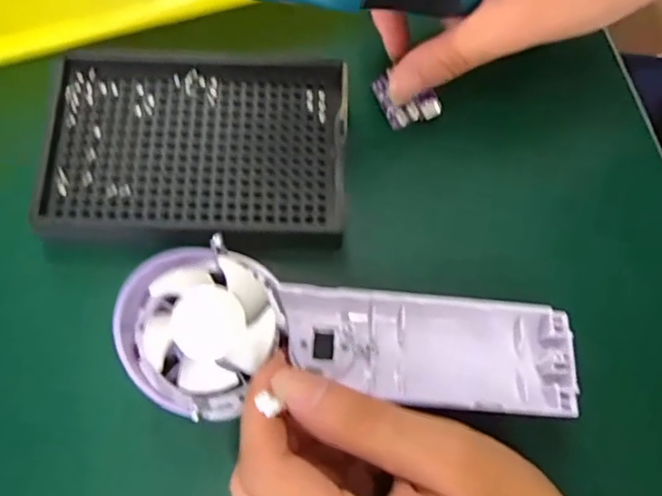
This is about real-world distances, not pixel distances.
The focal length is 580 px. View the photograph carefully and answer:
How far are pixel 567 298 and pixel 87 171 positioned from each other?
0.853 feet

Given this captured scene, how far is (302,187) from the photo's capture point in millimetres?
266

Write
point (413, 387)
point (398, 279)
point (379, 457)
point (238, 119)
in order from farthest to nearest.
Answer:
point (398, 279) → point (238, 119) → point (413, 387) → point (379, 457)

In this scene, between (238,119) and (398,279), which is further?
(398,279)

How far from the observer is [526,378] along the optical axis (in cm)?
24.3

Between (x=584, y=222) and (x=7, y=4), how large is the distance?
350 millimetres

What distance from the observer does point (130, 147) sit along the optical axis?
0.869ft

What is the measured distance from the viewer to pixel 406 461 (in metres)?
0.188

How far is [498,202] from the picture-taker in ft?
1.121

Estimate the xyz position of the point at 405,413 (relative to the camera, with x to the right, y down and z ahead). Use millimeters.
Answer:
(25, 56, 200)

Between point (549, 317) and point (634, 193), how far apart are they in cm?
13.3

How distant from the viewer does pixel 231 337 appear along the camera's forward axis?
21.0 cm

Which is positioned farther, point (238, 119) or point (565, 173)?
point (565, 173)

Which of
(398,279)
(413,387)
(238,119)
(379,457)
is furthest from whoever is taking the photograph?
(398,279)

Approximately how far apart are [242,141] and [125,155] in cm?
5.4

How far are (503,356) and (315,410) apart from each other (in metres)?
0.093

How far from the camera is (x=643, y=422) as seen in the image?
30.3 centimetres

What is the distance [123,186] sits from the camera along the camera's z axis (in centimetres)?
25.8

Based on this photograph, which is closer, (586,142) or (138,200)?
(138,200)

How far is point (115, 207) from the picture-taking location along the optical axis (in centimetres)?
25.5

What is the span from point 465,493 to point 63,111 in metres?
0.233

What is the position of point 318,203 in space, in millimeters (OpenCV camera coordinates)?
(-6, -20, 265)

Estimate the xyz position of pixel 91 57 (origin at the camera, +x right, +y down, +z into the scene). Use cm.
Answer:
(-11.4, -9.1, 26.9)
